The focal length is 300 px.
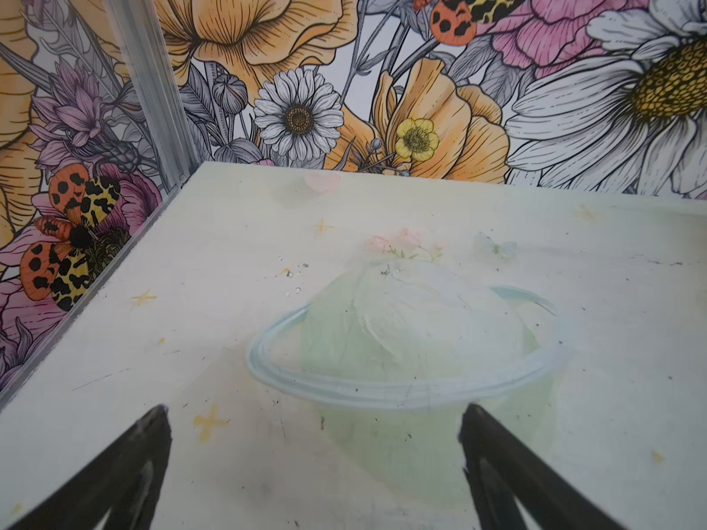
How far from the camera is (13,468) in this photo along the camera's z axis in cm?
16.8

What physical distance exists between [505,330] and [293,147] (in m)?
0.354

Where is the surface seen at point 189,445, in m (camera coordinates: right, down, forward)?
(-0.110, 0.113, 0.190)

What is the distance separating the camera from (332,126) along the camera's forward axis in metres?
0.418

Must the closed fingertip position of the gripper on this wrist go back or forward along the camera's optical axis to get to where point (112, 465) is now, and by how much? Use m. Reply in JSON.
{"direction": "back", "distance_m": 0.031}

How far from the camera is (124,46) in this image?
32.3 centimetres

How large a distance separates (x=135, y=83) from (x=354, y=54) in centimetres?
28.3

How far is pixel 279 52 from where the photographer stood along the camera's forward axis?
0.360 metres

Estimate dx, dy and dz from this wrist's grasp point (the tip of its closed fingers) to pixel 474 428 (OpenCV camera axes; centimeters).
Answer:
(4.8, -0.2, 0.1)

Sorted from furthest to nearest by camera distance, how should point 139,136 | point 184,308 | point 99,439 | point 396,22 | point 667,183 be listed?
point 667,183, point 139,136, point 396,22, point 184,308, point 99,439

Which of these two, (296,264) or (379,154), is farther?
(379,154)

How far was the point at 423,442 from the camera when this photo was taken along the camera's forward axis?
8.22 inches

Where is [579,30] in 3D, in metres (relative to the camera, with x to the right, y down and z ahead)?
(0.238, -0.234, 0.341)

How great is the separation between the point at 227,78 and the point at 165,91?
89 millimetres

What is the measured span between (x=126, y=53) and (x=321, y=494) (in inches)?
18.78

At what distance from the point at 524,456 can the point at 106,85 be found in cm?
46.3

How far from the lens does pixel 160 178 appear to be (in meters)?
0.418

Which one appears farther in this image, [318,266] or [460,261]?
[460,261]

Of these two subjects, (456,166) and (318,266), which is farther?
(456,166)

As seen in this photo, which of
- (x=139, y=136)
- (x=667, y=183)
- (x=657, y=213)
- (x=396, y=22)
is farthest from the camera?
(x=667, y=183)

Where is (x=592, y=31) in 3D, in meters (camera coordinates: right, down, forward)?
(0.250, -0.231, 0.341)

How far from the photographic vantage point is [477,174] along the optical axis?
456 mm

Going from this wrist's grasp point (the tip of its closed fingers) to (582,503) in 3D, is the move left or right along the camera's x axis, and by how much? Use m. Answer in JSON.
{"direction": "right", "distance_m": 0.058}

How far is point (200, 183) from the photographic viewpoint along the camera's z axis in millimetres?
392

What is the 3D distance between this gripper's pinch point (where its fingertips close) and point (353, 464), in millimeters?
124

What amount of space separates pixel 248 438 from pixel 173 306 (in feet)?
0.446

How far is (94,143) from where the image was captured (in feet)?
0.986
